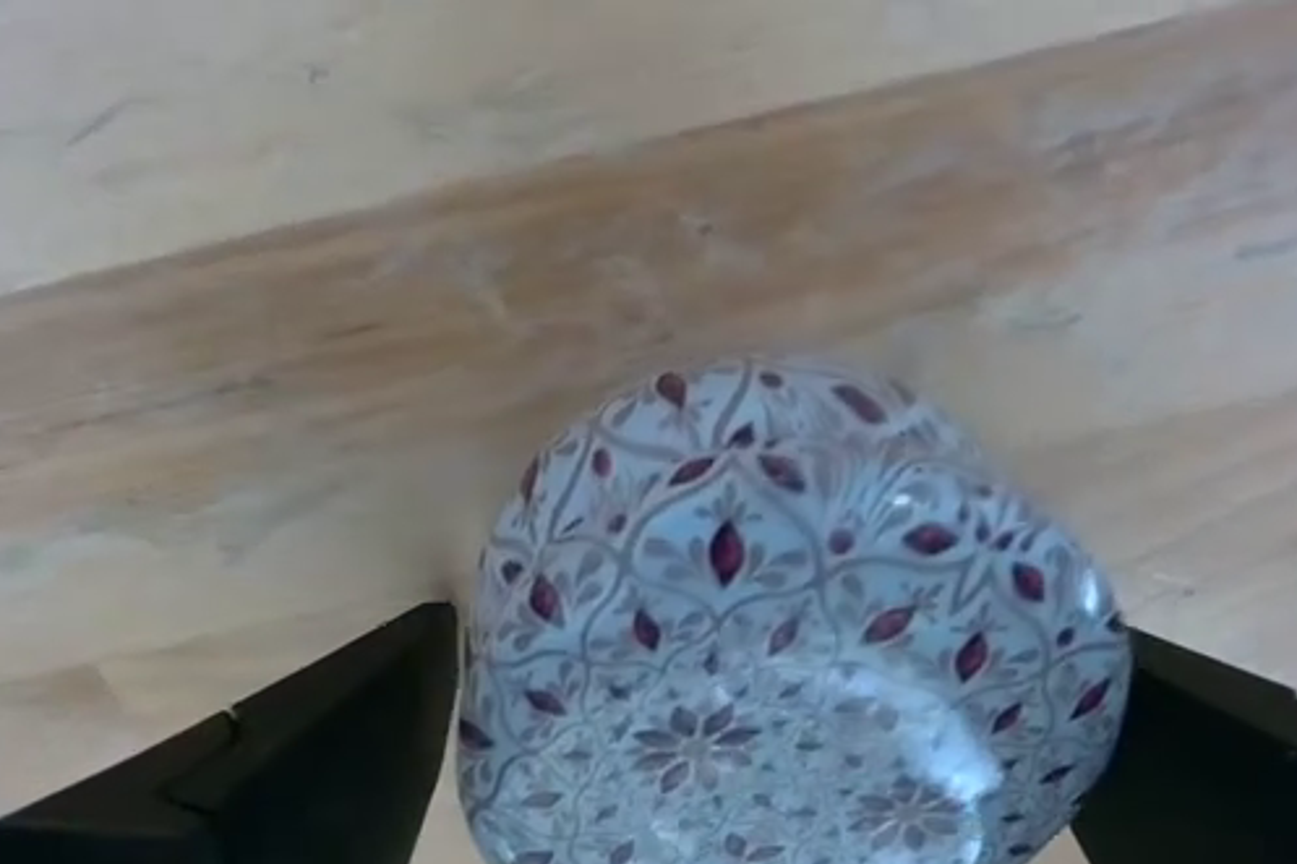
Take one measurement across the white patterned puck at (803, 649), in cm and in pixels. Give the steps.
Real span ≈ 6.0 cm
Endpoints: (465, 649), (1131, 649)
Apparent span = 1131 − 465 = 666 px
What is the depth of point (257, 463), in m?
0.107
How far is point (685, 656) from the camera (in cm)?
6.9
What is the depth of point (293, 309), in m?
0.098
